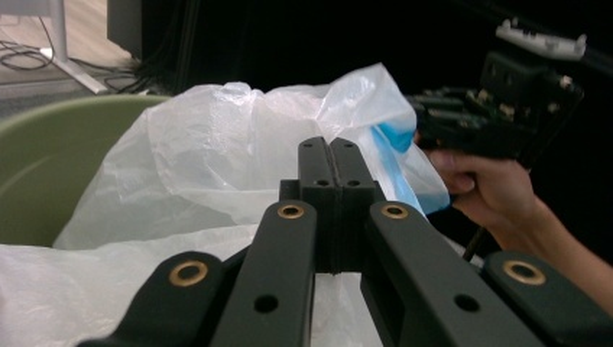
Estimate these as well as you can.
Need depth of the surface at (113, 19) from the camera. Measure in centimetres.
I'd say 179.7 cm.

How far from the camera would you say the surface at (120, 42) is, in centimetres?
It's about 184.4 cm away.

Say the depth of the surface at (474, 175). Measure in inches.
Its depth is about 10.6 in.

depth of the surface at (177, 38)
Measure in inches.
Somewhere near 63.8 in.

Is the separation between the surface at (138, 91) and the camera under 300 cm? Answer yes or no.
Yes

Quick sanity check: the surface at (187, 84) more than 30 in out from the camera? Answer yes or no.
Yes

